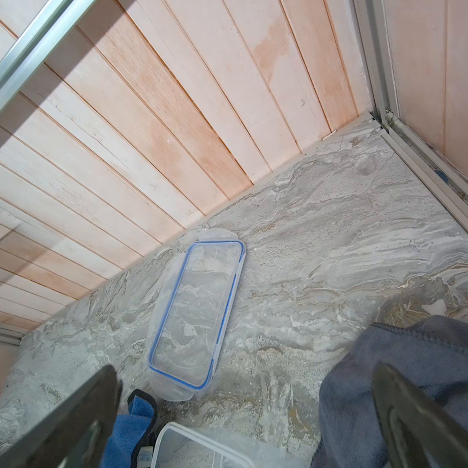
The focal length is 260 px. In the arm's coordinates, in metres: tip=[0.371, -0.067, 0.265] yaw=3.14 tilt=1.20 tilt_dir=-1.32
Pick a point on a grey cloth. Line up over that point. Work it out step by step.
Grey cloth: at (457, 359)
Where the gripper would land: (385, 424)
Error right in the picture ~ 0.076 m
Error up in the picture ~ 0.034 m
Picture right, in the arm's axes = (cos(yaw), sin(yaw)) = (cos(3.14), sin(3.14)) = (-1.000, 0.002)
Picture up, in the arm's axes = (-sin(yaw), cos(yaw)) = (-0.002, -1.000)
Move = error right * picture right + error up * picture up = 0.076 * (-1.000, 0.002) + 0.034 * (-0.002, -1.000) = (-0.076, -0.034) m
Goal = tip + move = (0.371, -0.067) + (-0.076, -0.034) = (0.295, -0.101) m
Length of the move = sqrt((-0.076)**2 + (-0.034)**2) = 0.083 m
Lined up to begin with (within 0.02 m)? 0.083 >= 0.02, so no
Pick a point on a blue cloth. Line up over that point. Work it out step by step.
Blue cloth: at (132, 426)
Where the gripper would land: (385, 424)
Error right in the picture ~ -0.326 m
Error up in the picture ~ 0.002 m
Picture right, in the arm's axes = (cos(yaw), sin(yaw)) = (cos(3.14), sin(3.14)) = (-1.000, 0.002)
Picture up, in the arm's axes = (-sin(yaw), cos(yaw)) = (-0.002, -1.000)
Move = error right * picture right + error up * picture up = -0.326 * (-1.000, 0.002) + 0.002 * (-0.002, -1.000) = (0.326, -0.003) m
Goal = tip + move = (0.371, -0.067) + (0.326, -0.003) = (0.697, -0.070) m
Length of the move = sqrt(0.326**2 + (-0.003)**2) = 0.326 m
Lined up to begin with (within 0.02 m)? 0.326 >= 0.02, so no
